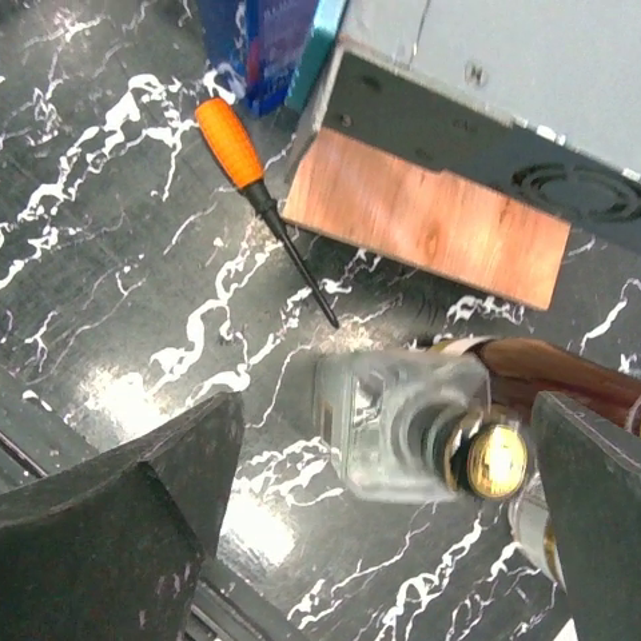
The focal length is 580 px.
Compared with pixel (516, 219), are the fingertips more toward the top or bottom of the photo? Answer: Bottom
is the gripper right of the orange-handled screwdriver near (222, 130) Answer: Yes
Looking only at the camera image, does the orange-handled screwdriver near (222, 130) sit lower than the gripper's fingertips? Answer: No
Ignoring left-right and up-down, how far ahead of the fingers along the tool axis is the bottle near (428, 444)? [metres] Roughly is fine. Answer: 0.03
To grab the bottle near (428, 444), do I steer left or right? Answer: right
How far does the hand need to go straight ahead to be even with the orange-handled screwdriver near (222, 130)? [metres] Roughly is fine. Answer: 0.29
